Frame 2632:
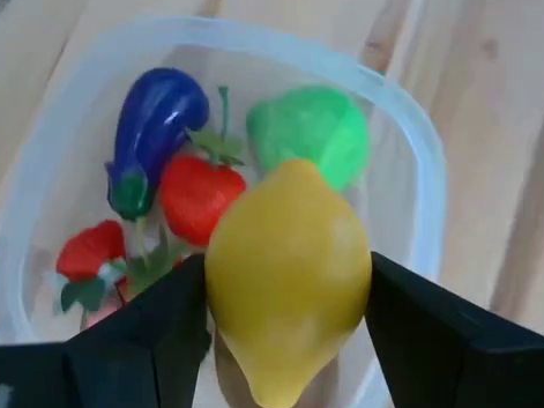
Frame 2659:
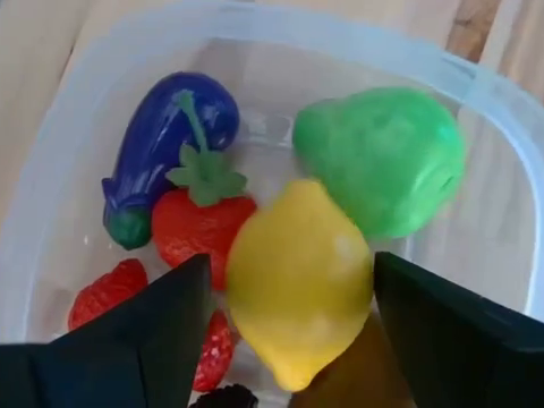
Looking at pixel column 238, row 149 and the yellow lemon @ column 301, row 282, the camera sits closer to the yellow lemon @ column 301, row 282.
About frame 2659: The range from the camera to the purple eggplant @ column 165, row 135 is 12 centimeters.
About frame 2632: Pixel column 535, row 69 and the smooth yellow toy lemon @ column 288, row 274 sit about 21 centimeters from each other.
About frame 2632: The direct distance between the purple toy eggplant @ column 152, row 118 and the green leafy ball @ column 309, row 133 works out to 7 centimeters.
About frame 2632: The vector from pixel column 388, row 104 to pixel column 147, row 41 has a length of 14 centimeters.
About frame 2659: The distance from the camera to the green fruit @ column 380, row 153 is 11 centimeters.
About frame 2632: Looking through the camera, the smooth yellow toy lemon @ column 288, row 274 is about 8 centimeters away.
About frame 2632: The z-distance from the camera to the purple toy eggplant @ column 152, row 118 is 16 centimeters.
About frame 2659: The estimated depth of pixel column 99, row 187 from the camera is 16 centimeters.
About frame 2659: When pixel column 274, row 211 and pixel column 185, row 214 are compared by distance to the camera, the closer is pixel column 274, row 211.
